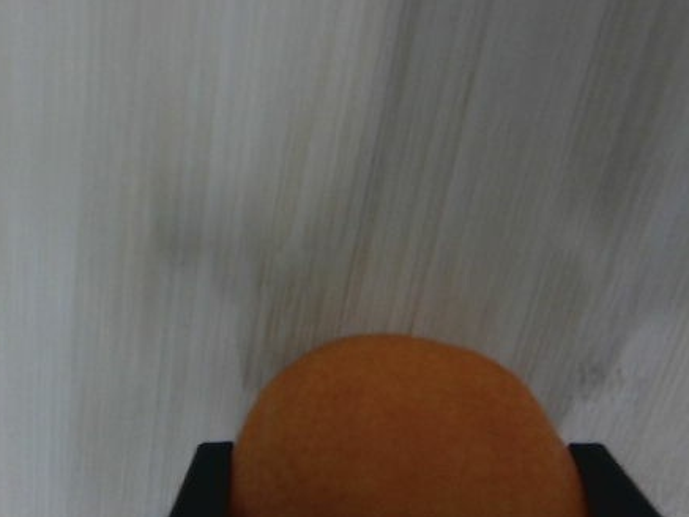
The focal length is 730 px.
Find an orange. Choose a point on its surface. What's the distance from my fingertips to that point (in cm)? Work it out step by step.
Where the fingertips would meet: pixel (396, 476), depth ~ 16.0 cm
Orange: pixel (401, 462), depth ~ 12.5 cm
Forward = object depth - fingertip depth = 12.5 - 16.0 = -3.5 cm
Right of the fingertips ~ -0.2 cm
Down from the fingertips ~ -1.5 cm
Straight-line distance = sqrt(forward**2 + right**2 + down**2) = sqrt((-3.5)**2 + (-0.2)**2 + (-1.5)**2) = 3.8 cm
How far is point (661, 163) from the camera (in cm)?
15.4
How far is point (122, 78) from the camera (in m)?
0.141
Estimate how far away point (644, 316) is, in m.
0.167
